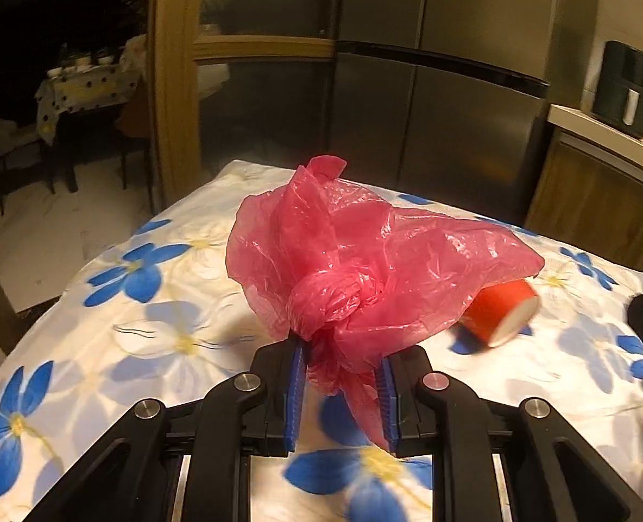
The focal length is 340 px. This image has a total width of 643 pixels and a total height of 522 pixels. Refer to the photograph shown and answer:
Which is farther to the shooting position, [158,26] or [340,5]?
[340,5]

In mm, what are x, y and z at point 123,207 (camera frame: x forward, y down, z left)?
(1593, -272, 1090)

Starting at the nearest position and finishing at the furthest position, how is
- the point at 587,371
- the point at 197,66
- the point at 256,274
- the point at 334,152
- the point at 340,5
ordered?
the point at 256,274
the point at 587,371
the point at 197,66
the point at 340,5
the point at 334,152

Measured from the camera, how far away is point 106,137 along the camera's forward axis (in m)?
2.109

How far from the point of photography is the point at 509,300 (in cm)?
20.0

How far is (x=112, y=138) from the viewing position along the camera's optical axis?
85.55 inches

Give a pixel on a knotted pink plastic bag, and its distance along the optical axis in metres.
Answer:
[359, 263], 0.099 metres

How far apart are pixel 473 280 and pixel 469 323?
0.143 metres

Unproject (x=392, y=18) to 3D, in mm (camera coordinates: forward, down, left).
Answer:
(773, -700, -199)

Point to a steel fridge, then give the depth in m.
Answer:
[452,73], 0.717 m

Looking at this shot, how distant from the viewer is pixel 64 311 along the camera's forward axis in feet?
0.727

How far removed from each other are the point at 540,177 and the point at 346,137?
25.83 inches

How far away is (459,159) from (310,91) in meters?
0.654

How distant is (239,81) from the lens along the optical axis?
3.150ft

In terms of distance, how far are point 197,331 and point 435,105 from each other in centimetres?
84.0

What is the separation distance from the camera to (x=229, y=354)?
205mm

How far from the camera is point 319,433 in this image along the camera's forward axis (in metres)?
0.167

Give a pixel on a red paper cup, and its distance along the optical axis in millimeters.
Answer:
(500, 314), 200 millimeters

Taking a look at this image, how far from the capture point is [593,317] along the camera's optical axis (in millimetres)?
248

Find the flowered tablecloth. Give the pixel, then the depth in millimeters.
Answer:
(126, 317), 215 millimeters

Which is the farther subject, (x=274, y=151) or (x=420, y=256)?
(x=274, y=151)
